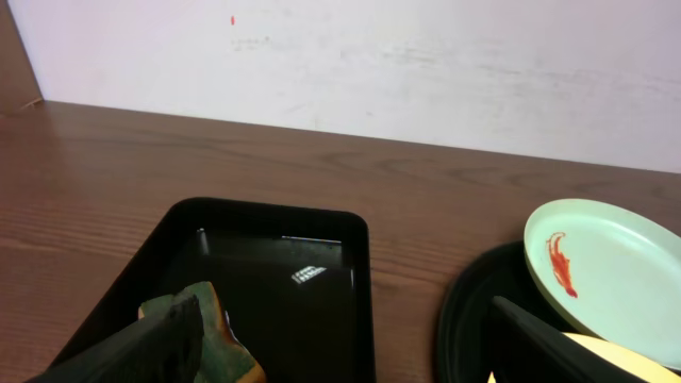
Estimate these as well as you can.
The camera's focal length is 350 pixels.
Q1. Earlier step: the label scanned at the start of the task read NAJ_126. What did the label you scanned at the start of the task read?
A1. The label read NAJ_126.

Q2. For this photo, is the point at <324, 226> or the point at <555, 356> closer to the camera?
A2. the point at <555, 356>

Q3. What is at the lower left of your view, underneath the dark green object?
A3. It is a black rectangular tray.

Q4. Which has the lower depth value, the point at <32, 213> or the point at <114, 267>?
A4. the point at <114, 267>

Q5. So which is further, the point at <542, 172> or the rectangular tray seen at <266, 265>?
A5. the point at <542, 172>

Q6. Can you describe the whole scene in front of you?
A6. I see a brown wooden table against a white wall. A black rectangular tray on the left holds a dark green object with tan edges, and on the right a pale plate with a red design rests on a round black item, with a yellow object nearby. Two dark gripper fingers reach in from the bottom of the view.

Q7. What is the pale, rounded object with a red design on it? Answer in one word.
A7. Plate

